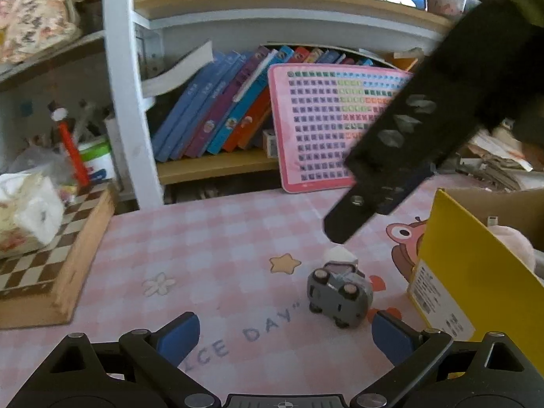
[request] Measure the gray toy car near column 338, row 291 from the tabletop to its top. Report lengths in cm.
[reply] About 4.3cm.
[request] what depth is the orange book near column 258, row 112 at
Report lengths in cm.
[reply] About 49.2cm.
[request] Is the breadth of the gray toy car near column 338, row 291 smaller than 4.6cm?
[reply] Nope.
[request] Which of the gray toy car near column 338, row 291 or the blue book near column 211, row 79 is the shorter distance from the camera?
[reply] The gray toy car.
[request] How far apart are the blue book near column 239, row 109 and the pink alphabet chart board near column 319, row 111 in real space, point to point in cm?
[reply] About 14.3cm.
